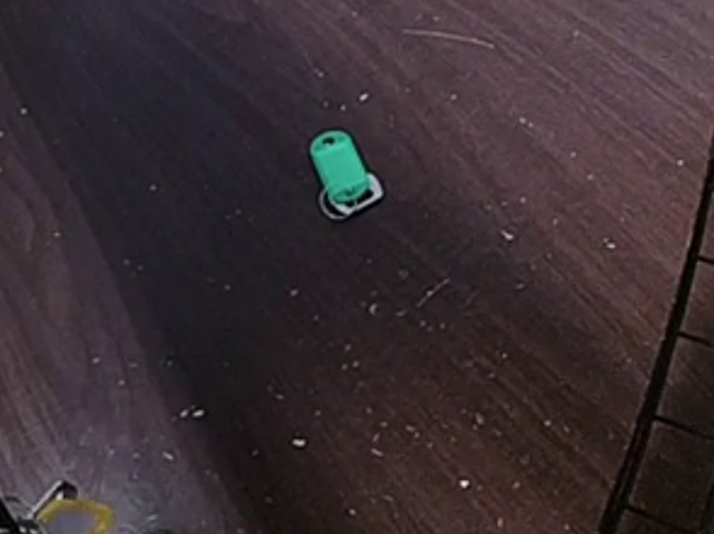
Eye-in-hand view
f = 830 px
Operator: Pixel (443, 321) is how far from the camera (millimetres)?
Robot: I'd estimate 359 mm.
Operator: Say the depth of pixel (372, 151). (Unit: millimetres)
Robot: Somewhere near 421 mm.
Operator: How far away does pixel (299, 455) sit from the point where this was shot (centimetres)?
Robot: 34.0 cm or so.
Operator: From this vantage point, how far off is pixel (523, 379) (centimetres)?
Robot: Roughly 33.6 cm.
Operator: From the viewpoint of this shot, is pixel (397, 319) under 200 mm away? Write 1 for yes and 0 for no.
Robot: 0
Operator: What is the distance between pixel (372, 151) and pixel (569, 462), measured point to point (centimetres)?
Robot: Estimated: 18.9 cm.
